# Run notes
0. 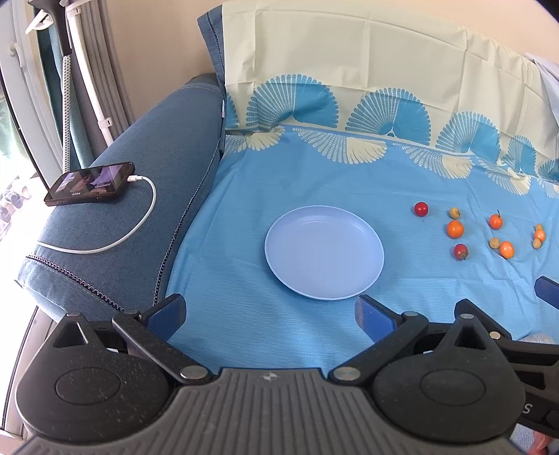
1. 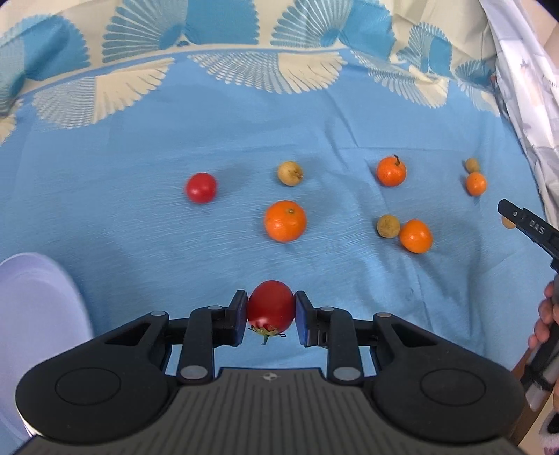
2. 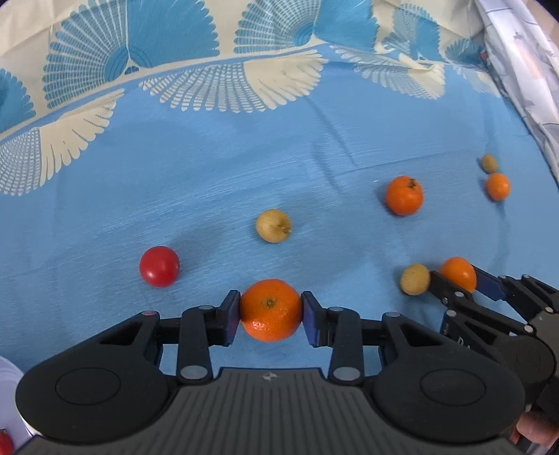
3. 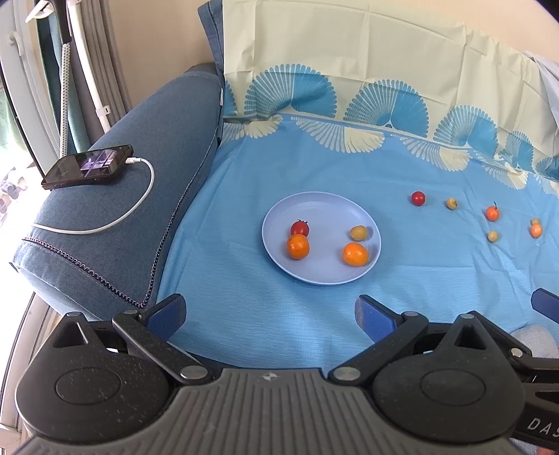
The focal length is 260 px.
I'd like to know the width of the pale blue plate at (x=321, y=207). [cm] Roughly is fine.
20
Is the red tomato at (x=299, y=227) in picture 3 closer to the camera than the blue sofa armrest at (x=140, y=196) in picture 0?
No.
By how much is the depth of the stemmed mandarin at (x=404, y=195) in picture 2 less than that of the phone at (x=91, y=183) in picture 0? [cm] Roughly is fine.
10
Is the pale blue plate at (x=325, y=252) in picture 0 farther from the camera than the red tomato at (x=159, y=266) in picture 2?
Yes.
